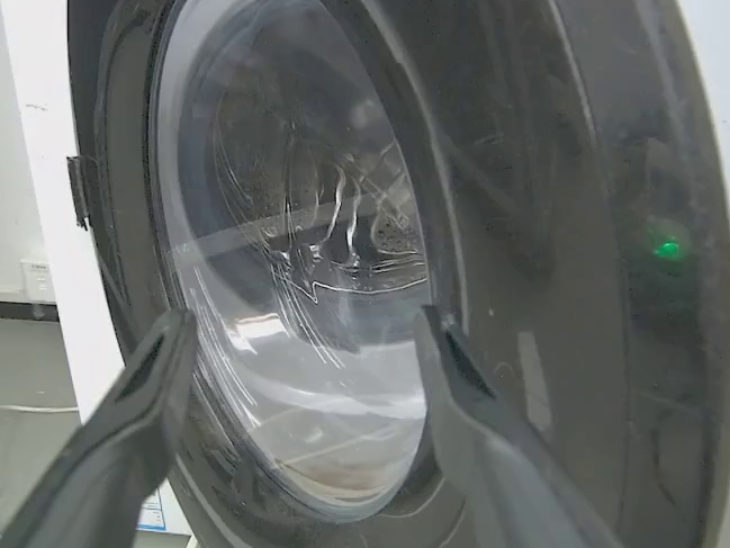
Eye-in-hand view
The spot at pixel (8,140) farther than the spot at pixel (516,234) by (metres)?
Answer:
approximately 0.920 m
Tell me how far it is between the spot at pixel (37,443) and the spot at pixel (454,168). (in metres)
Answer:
approximately 0.938 m
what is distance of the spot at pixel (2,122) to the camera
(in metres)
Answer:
approximately 1.019 m
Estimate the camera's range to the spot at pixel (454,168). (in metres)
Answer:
approximately 0.120 m
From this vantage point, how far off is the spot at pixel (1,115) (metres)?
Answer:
approximately 1.014 m
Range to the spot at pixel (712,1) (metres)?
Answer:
approximately 0.409 m
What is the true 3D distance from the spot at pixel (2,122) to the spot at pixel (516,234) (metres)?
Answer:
approximately 1.206 m
